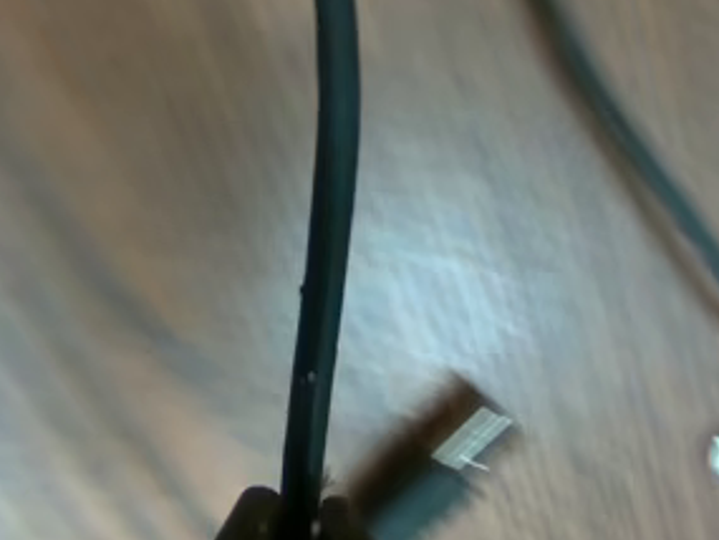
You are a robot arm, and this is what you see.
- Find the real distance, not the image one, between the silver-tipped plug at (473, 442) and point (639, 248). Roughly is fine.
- 2 inches
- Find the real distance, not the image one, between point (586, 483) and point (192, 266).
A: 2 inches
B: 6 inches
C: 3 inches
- C
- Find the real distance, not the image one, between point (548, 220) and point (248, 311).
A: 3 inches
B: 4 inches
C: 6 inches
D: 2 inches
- D
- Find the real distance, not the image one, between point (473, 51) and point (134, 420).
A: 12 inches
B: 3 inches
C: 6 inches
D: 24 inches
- B
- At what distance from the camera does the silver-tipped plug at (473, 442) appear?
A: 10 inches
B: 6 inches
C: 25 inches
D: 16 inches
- B
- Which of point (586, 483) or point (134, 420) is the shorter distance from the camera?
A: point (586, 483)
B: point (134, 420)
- B
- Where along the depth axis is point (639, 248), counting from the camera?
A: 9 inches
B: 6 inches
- B
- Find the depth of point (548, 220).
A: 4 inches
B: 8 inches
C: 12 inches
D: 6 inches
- D
